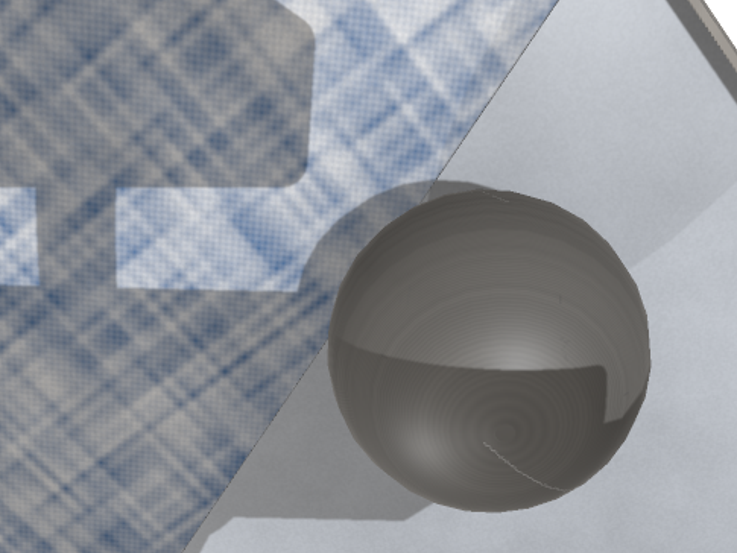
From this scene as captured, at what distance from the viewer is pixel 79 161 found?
17.4cm

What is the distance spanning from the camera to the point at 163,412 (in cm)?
19.5

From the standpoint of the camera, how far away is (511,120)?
0.549 ft

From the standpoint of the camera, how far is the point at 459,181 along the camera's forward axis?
0.565ft

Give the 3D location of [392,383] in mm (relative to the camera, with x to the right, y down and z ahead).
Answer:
(4, 16, 132)

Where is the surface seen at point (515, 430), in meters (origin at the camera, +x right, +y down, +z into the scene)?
(0.022, 0.023, 0.127)

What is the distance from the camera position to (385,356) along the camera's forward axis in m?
0.13

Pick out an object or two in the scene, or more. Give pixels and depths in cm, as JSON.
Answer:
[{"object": "ball", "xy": [488, 351], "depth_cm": 12.6}]

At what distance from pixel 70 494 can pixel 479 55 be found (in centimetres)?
13.6

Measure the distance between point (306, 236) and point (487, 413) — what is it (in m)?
0.07

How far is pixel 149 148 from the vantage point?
0.17m

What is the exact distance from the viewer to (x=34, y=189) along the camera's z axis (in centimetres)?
17.6

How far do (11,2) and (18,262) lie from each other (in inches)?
2.08

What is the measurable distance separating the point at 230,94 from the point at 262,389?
0.07 m

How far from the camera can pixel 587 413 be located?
0.426 feet
